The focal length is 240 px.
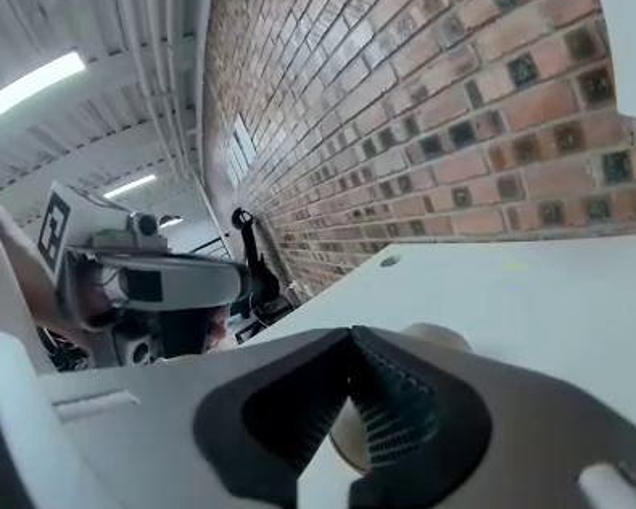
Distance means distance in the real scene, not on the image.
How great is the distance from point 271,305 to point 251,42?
2.001 metres

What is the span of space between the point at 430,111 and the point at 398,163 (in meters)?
0.154

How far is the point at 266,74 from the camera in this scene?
2.714ft

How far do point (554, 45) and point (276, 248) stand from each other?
1.982 m

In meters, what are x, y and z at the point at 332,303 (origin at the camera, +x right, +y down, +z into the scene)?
(0.031, 0.109, 0.543)

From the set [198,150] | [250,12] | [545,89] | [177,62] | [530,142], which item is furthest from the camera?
[198,150]

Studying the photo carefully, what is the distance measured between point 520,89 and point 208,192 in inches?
162.40

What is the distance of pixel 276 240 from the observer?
73.88 inches

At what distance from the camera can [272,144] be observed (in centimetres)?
108.2

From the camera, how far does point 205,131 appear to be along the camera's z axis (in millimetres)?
2556

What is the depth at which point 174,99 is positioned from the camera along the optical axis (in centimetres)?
207.8

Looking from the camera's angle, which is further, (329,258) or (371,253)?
(329,258)

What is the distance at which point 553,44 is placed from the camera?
0.157 m

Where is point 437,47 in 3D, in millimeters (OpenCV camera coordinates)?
(200, -355, 297)

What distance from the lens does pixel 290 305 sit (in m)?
2.408

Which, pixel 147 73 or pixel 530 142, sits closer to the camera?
pixel 530 142

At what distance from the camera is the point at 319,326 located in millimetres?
483
